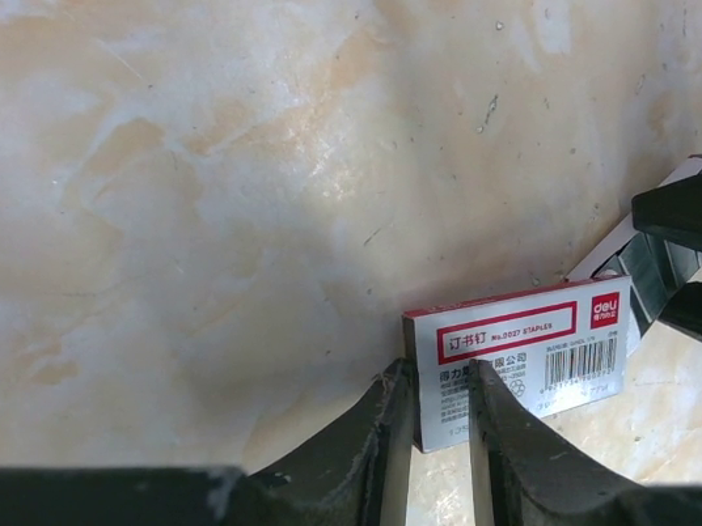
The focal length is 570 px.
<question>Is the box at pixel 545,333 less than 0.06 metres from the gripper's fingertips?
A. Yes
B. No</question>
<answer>A</answer>
